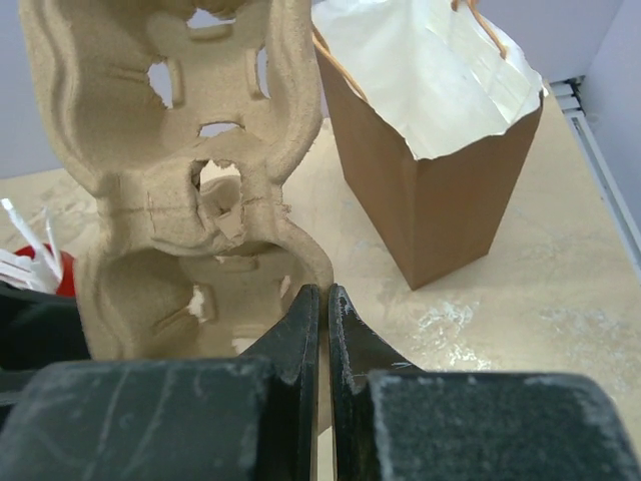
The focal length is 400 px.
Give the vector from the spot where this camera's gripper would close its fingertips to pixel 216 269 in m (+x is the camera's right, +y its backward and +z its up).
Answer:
(-0.050, -0.031, 0.008)

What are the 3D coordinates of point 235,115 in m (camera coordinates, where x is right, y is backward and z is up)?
(-0.039, -0.167, 0.056)

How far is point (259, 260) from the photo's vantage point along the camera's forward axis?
0.174 m

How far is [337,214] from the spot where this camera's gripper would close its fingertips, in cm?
43.5

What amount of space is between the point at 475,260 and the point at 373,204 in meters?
0.150

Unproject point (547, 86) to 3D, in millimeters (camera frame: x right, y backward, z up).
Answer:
(346, -616, 253)

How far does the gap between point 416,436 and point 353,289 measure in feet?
1.629

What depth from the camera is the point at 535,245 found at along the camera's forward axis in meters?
0.505

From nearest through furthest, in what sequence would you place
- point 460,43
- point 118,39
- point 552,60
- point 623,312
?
point 118,39 → point 460,43 → point 623,312 → point 552,60

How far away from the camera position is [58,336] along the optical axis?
0.637 feet

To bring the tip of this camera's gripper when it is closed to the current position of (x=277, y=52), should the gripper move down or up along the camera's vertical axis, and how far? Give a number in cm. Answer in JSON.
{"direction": "up", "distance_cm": 8.0}

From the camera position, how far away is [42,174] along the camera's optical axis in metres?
0.739

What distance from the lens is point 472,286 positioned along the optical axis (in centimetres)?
49.6

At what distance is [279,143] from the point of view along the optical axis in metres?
0.131

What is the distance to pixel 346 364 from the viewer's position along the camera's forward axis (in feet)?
0.249

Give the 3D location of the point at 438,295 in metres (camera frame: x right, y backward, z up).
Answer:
(0.139, -0.500, -0.061)

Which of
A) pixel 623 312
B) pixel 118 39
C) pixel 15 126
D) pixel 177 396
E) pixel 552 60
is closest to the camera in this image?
pixel 177 396

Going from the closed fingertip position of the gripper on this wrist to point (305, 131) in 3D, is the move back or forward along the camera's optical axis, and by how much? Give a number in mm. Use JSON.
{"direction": "back", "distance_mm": 22}

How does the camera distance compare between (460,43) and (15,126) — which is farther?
(15,126)

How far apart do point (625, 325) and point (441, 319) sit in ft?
0.671

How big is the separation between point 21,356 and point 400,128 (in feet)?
1.668

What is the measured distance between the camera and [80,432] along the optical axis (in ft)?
0.099

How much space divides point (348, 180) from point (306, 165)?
0.086 metres

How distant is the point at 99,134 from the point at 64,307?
0.096m

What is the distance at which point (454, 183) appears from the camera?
1.033 feet

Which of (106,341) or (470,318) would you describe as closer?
(106,341)
